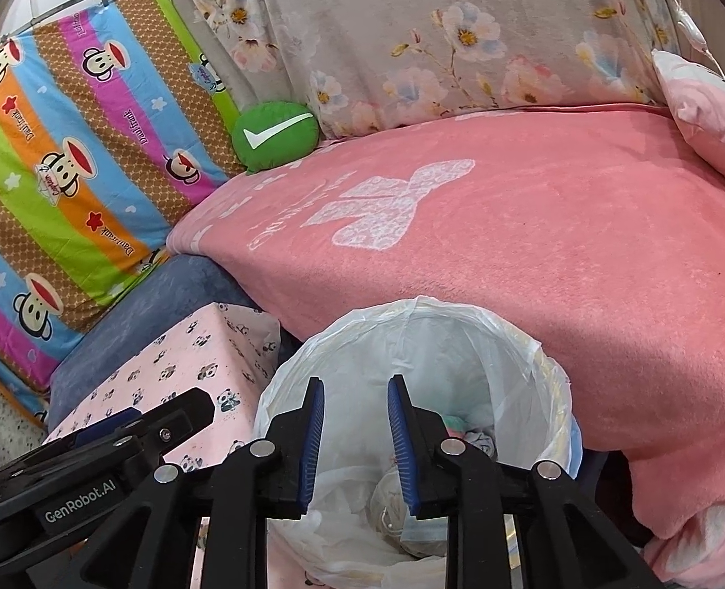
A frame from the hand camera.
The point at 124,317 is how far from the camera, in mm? 773 millimeters
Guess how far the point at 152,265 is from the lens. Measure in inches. 39.5 inches
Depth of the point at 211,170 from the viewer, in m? 1.098 meters
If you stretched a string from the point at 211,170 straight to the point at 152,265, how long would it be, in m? 0.431 meters
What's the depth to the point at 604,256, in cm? 23.2 centimeters
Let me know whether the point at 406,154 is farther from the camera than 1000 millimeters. No
